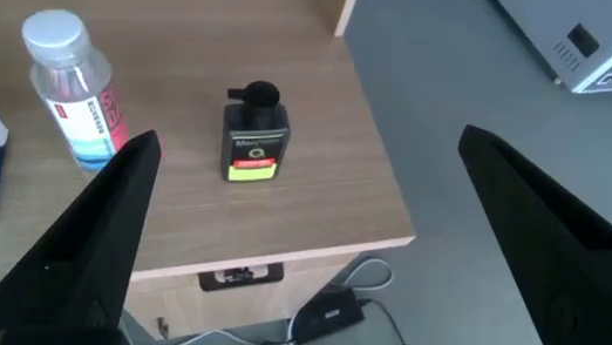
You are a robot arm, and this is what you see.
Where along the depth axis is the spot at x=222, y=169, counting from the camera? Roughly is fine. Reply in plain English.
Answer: The camera is 43 centimeters from the spot at x=222, y=169.
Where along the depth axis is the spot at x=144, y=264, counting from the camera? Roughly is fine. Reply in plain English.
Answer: The camera is 37 centimeters from the spot at x=144, y=264.
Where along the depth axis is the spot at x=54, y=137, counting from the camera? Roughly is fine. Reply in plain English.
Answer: The camera is 40 centimeters from the spot at x=54, y=137.
